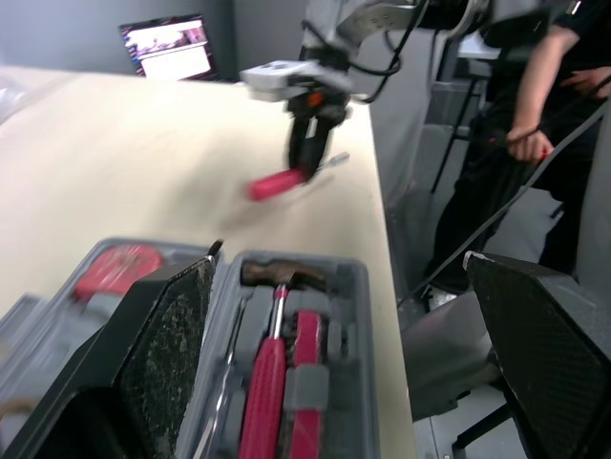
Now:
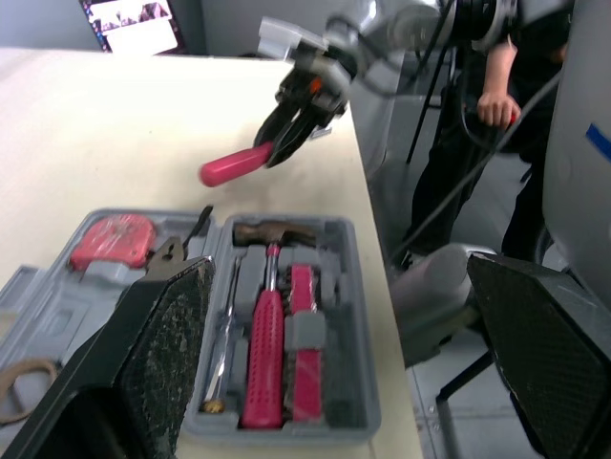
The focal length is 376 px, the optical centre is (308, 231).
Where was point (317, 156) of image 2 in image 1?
[335, 187]
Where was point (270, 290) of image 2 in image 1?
[274, 337]
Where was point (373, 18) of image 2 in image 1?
moved
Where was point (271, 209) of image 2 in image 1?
[282, 247]
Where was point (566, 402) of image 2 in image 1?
on the gripper
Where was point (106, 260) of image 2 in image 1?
[109, 293]
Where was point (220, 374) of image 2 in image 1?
[212, 430]
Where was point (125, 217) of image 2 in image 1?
[134, 248]
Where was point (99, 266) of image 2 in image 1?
[102, 299]
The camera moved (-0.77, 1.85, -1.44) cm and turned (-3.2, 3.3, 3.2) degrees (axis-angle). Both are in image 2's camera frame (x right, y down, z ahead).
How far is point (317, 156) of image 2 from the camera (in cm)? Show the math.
Match in image 1: (335, 187)
Lens distortion: small
Without the rotation = (335, 187) rotated by (3.2, -3.3, -3.2) degrees = (310, 165)
Parallax in y = 165 - 156 = 9 px, too small to triangulate
Depth by eye ≈ 46.6 cm
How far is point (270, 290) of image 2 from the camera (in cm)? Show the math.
Match in image 1: (274, 337)
Lens distortion: small
Without the rotation = (274, 337) rotated by (3.2, -3.3, -3.2) degrees = (258, 318)
Parallax in y = 318 - 290 = 28 px
Pixels from centre = 318 - 231 = 87 px
Depth = (focal length × move down - pixels from centre × move ahead) / parallax = (376 × 1.85 - 87 × (-1.44)) / 28 = (695.6 - (-125.28)) / 28 = 820.88 / 28 = 29.3 cm
